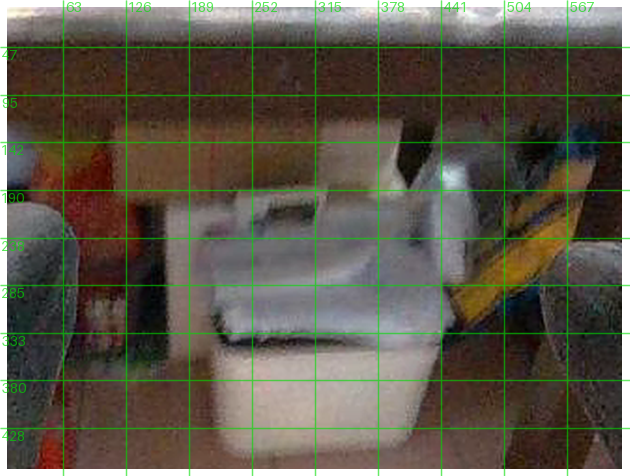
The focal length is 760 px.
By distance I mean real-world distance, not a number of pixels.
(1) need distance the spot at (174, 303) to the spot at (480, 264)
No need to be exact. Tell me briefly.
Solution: Approximately 49cm.
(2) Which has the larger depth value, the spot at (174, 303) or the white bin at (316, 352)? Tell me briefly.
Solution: Looks like the spot at (174, 303).
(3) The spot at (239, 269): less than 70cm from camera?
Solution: No.
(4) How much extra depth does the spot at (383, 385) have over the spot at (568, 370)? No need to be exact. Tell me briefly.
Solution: 101cm behind.
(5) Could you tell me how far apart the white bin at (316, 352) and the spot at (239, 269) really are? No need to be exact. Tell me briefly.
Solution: The distance is about 16cm.
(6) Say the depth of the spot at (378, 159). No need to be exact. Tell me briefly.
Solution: Its depth is about 125cm.
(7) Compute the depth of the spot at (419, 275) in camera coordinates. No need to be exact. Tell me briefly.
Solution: That's 112cm.
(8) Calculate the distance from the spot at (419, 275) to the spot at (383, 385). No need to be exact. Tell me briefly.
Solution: Roughly 17cm in a straight line.
